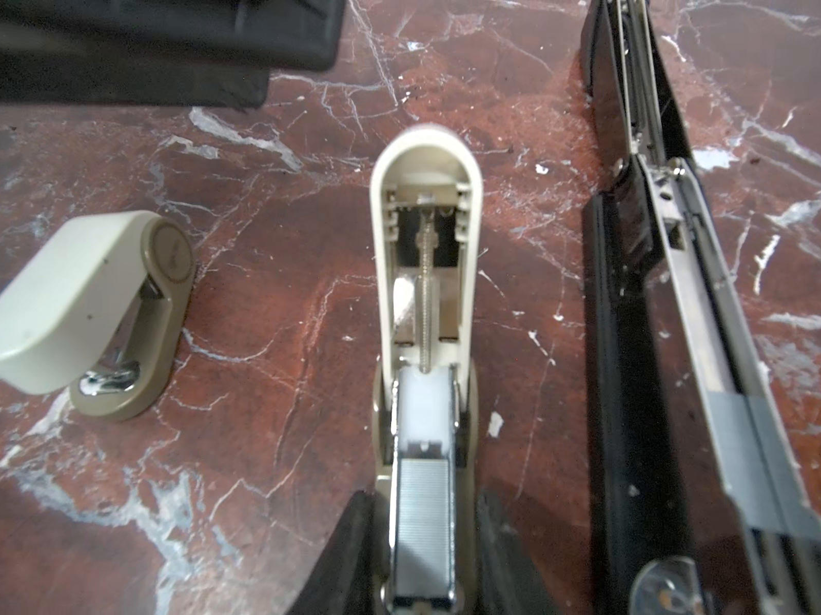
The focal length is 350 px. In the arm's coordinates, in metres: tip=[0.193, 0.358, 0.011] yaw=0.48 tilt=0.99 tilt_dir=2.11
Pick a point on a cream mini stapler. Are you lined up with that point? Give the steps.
Cream mini stapler: at (80, 327)
Where the gripper would land, going straight down: (414, 508)
Gap right in the image ≈ -0.088 m
Gap up in the image ≈ 0.041 m
Image right, in the arm's axes = (cos(yaw), sin(yaw)) = (cos(0.48), sin(0.48)) = (0.887, 0.462)
Image up, in the arm's axes = (-sin(yaw), cos(yaw)) = (-0.462, 0.887)
Move = gap right × image right + gap up × image up = -0.088 × (0.887, 0.462) + 0.041 × (-0.462, 0.887) = (-0.097, -0.004) m
Goal = tip + move = (0.193, 0.358) + (-0.097, -0.004) = (0.096, 0.354) m
Length of the move = √((-0.097)² + (-0.004)²) = 0.097 m
Lined up (within 0.02 m)? 0.097 ≥ 0.02, so no
